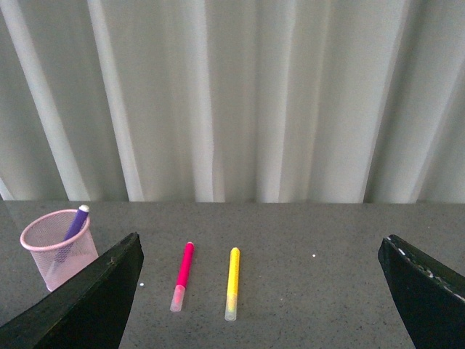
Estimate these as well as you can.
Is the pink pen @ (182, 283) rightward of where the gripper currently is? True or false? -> False
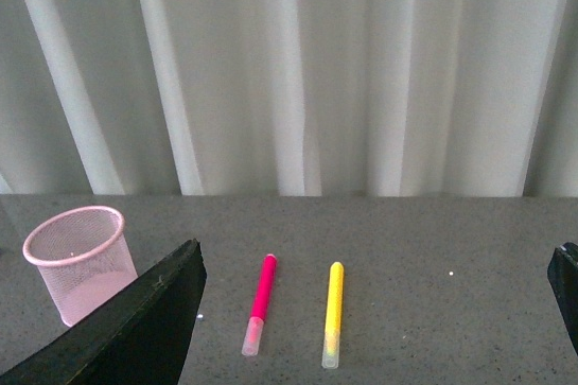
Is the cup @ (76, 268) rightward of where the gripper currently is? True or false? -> False
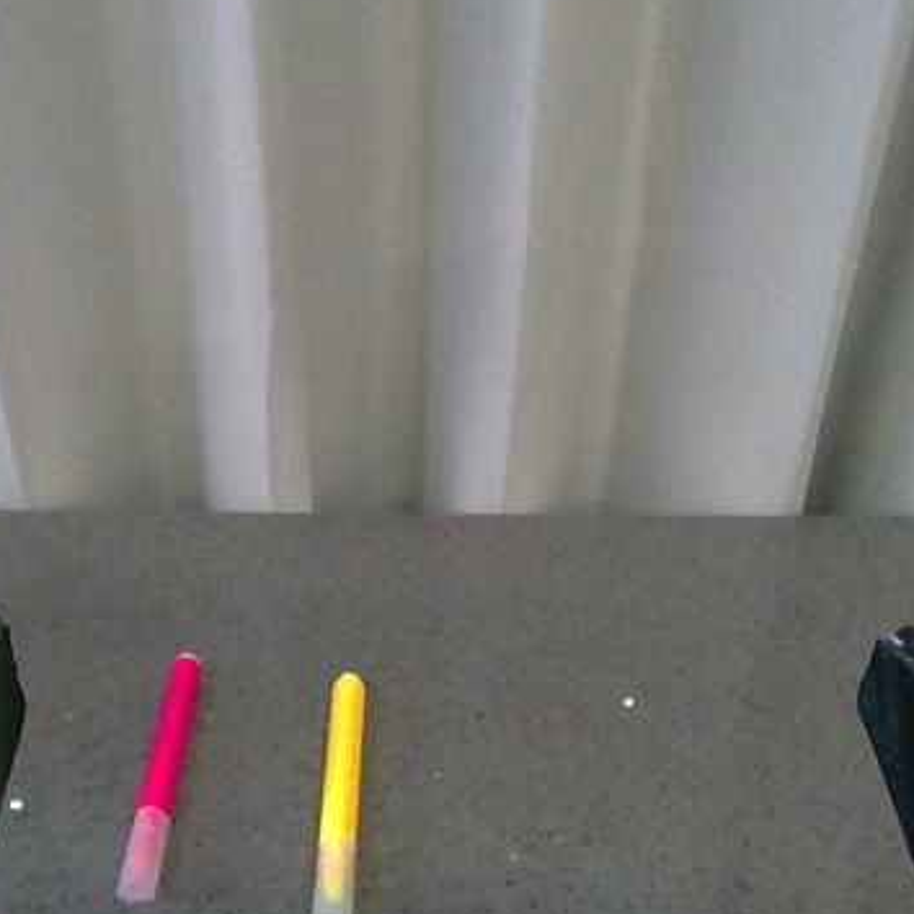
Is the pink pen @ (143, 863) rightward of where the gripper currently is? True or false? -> False
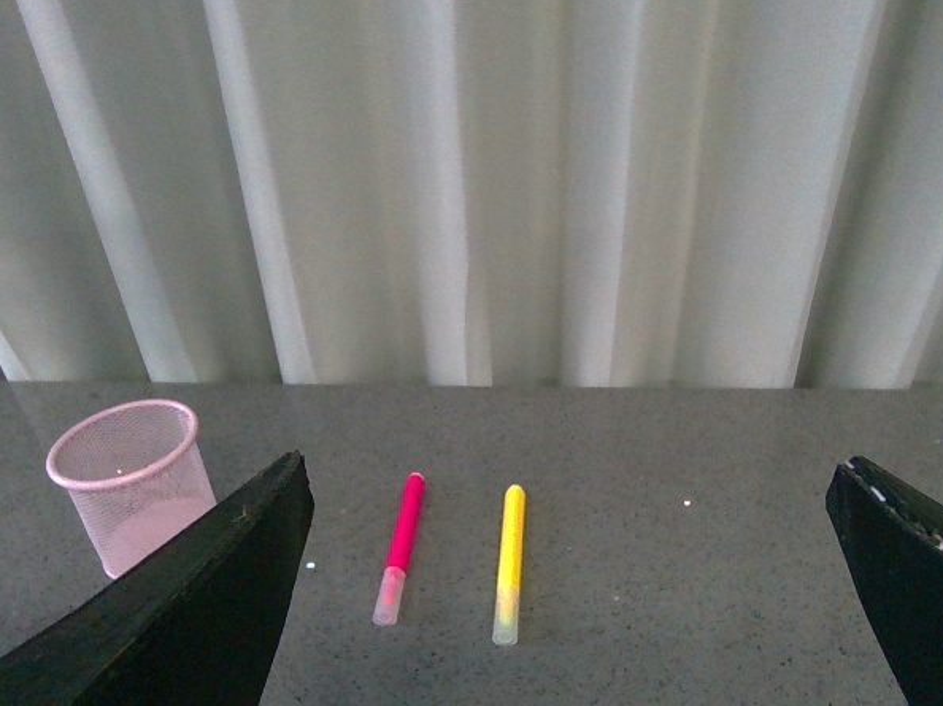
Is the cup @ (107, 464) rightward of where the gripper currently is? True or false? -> False
